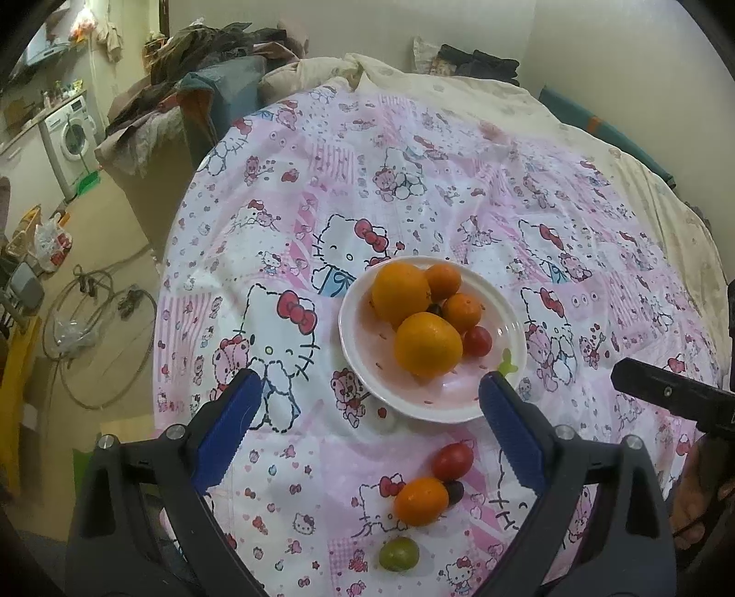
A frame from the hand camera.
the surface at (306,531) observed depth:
6.0 inches
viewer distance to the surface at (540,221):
16.8 inches
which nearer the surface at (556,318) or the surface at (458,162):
The surface at (556,318)
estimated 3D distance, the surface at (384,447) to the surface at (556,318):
10.4 inches
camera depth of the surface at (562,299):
13.0 inches
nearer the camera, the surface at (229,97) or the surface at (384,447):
The surface at (384,447)
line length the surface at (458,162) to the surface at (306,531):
23.7 inches
